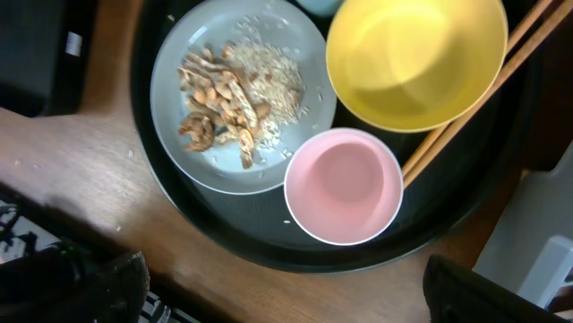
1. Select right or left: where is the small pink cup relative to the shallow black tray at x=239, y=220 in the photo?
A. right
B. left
A
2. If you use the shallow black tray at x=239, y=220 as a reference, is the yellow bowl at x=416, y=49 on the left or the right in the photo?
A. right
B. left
A
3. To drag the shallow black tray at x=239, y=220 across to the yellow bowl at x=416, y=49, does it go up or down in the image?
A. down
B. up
B
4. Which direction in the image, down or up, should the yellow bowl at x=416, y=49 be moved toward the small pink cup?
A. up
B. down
B
